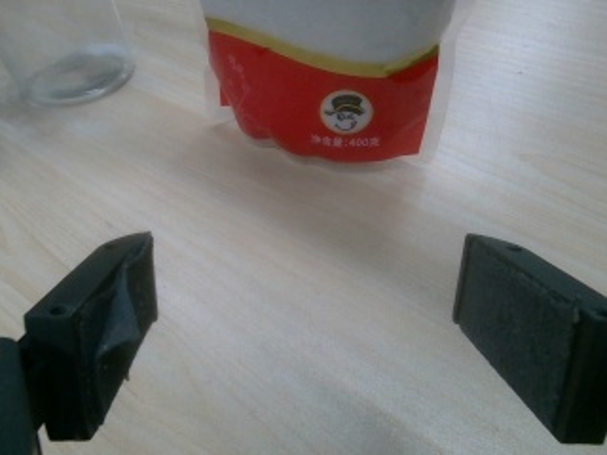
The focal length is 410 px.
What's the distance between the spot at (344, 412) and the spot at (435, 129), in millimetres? 163 millimetres.
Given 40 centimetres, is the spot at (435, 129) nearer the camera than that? Yes.
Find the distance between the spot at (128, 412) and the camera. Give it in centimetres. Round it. 14 centimetres.
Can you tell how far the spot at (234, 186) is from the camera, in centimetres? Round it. 21 centimetres.
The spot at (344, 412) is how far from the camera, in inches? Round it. 5 inches.
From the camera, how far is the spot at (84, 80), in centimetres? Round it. 25 centimetres.
